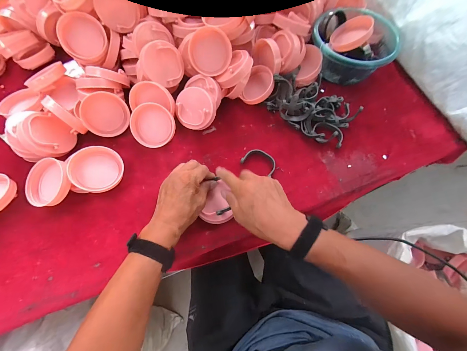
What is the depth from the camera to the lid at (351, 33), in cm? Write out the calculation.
Opposite edges: (328, 43), (374, 23)
True size across the view ≈ 12.6 cm
Apparent size = sqrt((374 - 328)^2 + (43 - 23)^2) = 50 px
Focal length ≈ 200 px
Distance = focal length * true size / apparent size = 200 * 12.6 / 50 = 50.4 cm
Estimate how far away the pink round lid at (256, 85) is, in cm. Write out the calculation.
Opposite edges: (267, 67), (249, 104)
True size across the view ≈ 10.3 cm
Apparent size = sqrt((267 - 249)^2 + (104 - 67)^2) = 41 px
Distance = focal length * true size / apparent size = 200 * 10.3 / 41 = 50.2 cm
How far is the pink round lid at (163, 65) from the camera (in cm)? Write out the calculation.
Opposite edges: (165, 40), (165, 87)
True size across the view ≈ 10.4 cm
Apparent size = 87 - 40 = 47 px
Distance = focal length * true size / apparent size = 200 * 10.4 / 47 = 44.3 cm
